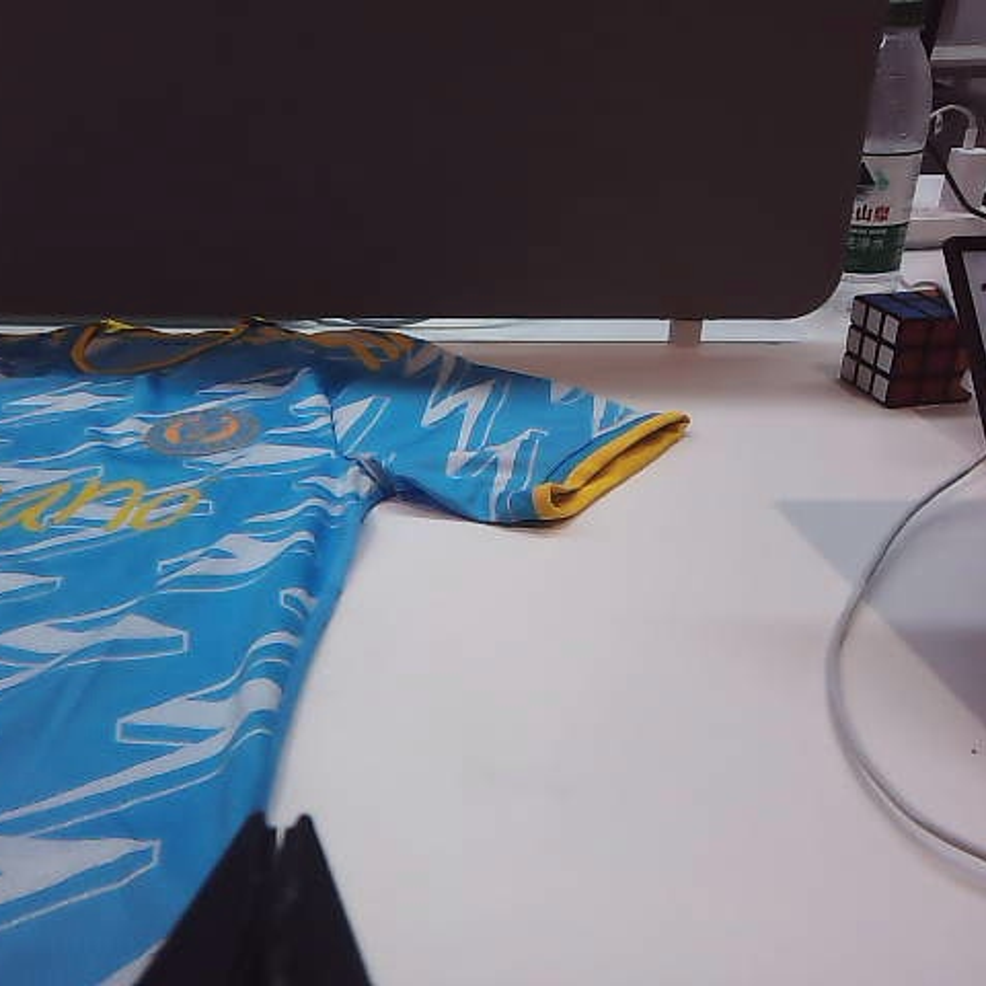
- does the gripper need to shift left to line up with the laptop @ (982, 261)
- No
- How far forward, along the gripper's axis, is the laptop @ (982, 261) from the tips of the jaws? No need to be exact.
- 32cm
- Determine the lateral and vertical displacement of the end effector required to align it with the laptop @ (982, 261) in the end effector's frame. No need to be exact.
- Right by 25cm; down by 4cm
